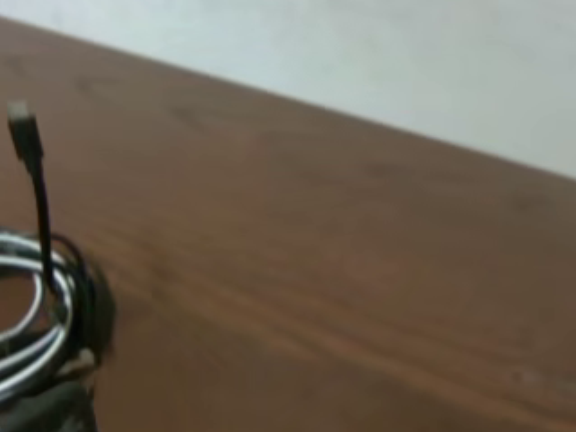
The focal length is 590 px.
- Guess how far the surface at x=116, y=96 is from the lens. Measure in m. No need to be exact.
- 0.61 m
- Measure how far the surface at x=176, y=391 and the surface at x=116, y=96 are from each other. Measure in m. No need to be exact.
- 0.38 m
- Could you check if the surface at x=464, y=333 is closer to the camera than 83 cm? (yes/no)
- yes
